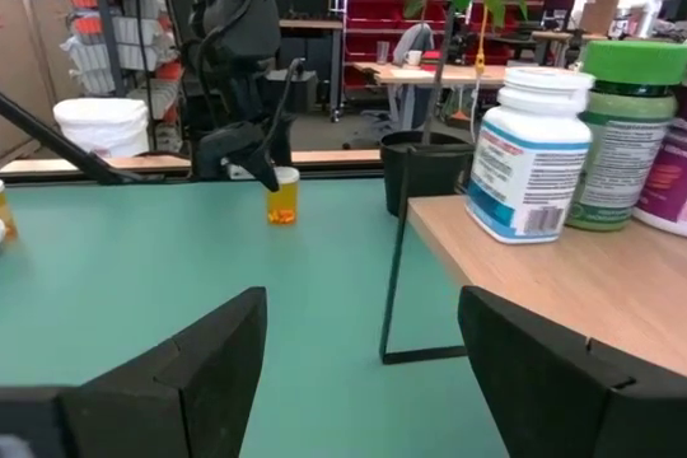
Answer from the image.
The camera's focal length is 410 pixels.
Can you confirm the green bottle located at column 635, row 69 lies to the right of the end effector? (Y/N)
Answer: Y
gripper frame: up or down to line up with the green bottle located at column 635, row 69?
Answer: up
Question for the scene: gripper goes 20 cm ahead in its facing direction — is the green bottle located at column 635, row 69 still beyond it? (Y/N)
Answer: N
